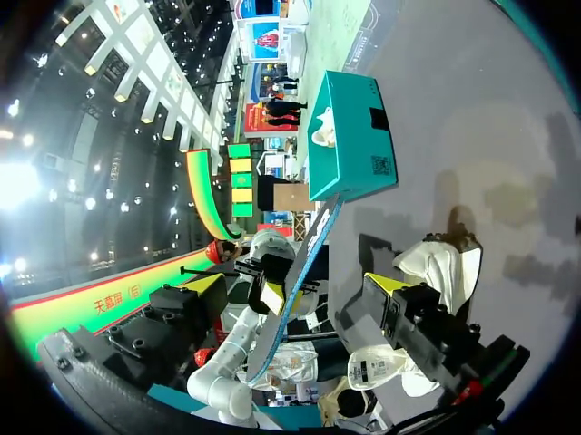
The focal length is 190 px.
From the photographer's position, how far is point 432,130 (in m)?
0.246

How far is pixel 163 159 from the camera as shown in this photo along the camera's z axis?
5.354 metres

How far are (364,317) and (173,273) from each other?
7159 millimetres

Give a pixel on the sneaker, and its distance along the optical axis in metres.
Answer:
(440,266), 0.166 metres

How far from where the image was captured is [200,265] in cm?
689.2

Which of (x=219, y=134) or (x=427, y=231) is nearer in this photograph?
(x=427, y=231)

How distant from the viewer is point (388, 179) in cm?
37.5

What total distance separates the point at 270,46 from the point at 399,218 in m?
7.370

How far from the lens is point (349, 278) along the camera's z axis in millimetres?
667

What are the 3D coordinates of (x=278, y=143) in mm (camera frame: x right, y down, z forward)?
(-662, -2627, 7481)

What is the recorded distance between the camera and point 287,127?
7102mm

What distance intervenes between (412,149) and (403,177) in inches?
2.57

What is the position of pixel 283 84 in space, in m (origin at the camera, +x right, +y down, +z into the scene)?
(-0.414, -4.709, 6.232)

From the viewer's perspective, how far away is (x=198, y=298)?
0.074 m

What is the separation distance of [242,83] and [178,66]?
11.065ft

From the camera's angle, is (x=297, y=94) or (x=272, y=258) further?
(x=297, y=94)

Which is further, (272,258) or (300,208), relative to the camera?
(300,208)

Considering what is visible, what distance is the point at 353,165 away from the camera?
36.6 cm
